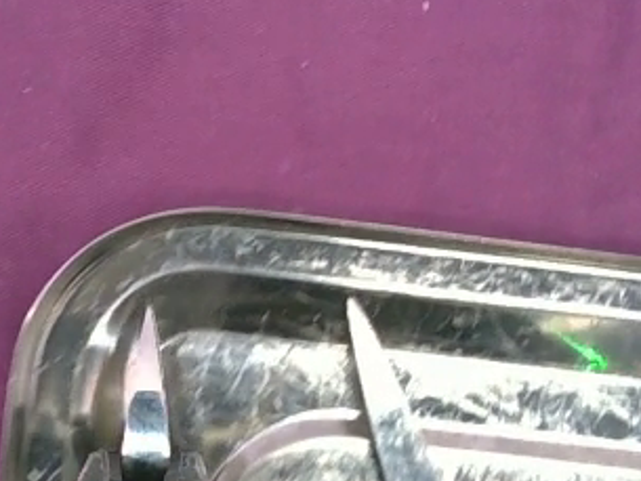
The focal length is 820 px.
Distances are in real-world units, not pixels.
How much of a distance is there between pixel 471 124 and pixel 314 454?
70 mm

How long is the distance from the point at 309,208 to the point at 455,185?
0.093 ft

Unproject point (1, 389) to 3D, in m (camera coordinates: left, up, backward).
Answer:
(0.061, -0.028, -0.148)

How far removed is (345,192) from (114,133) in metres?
0.046

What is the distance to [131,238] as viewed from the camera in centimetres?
15.0

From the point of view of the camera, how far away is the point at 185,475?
122mm

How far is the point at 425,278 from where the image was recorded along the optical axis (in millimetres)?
160

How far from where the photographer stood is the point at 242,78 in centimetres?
16.2

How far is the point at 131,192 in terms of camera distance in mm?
156

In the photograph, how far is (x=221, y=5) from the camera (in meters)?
0.163

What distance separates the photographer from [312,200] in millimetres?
160

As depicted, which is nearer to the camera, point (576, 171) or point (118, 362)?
point (118, 362)

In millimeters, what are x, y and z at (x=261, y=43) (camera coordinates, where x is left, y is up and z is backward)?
(12, 38, -163)

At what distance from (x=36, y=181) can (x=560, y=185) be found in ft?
0.331

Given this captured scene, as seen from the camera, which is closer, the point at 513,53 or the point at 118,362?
the point at 118,362

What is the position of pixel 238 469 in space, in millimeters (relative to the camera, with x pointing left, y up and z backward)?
(15, -43, -151)

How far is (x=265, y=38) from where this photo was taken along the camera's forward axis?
0.163 meters

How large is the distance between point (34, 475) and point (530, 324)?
0.098m

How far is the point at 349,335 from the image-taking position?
6.19 inches

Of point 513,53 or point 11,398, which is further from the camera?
point 513,53
